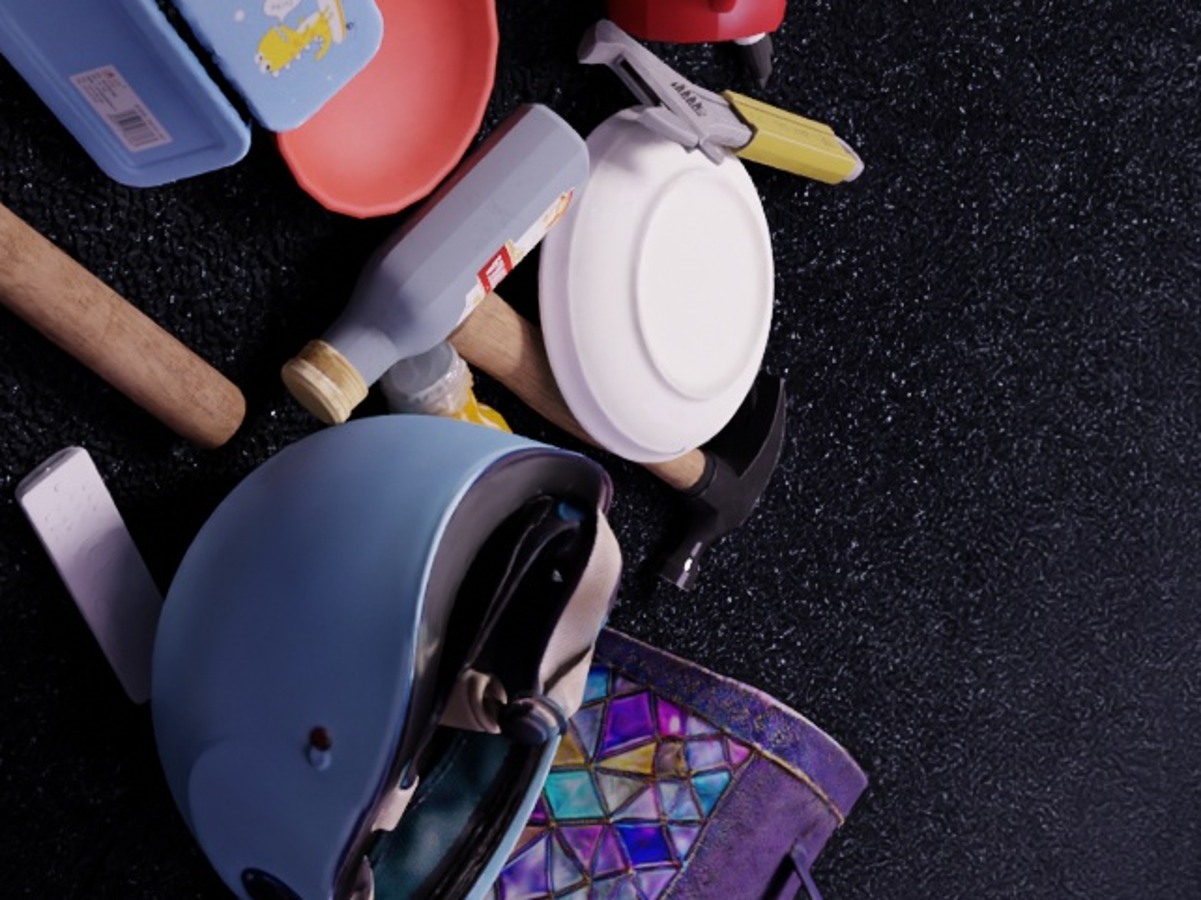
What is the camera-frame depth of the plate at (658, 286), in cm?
87.2
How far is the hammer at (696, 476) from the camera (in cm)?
91.6
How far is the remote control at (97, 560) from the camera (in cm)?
71.9
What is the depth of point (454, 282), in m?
0.730
